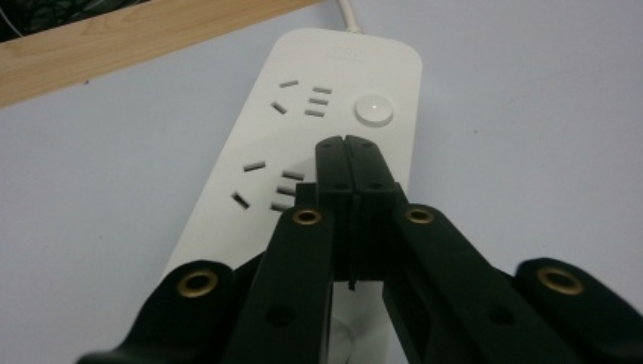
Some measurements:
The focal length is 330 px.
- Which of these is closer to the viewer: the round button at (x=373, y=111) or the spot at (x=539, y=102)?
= round button at (x=373, y=111)
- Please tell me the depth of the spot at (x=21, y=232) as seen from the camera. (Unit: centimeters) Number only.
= 13.8
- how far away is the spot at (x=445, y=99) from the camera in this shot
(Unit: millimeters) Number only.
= 177
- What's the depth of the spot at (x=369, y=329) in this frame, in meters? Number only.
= 0.082
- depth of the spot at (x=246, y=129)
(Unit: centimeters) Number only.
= 12.4
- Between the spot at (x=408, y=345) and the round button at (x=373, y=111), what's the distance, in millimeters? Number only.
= 83
